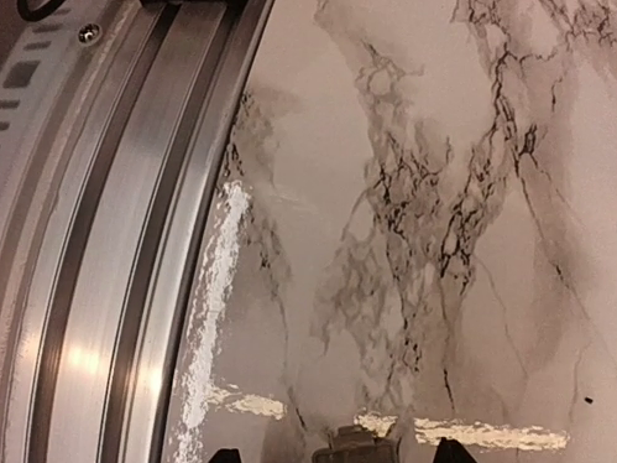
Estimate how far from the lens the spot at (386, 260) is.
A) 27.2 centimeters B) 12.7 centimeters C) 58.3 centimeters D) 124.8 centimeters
B
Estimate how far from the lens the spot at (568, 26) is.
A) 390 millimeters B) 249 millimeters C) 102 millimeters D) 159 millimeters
D
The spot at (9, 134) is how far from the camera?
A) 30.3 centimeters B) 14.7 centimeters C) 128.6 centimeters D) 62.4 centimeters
B
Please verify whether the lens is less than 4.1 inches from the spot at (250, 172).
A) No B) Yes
A
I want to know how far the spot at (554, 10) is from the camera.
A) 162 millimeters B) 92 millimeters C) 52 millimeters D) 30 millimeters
A
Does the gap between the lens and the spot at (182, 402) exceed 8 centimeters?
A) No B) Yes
B
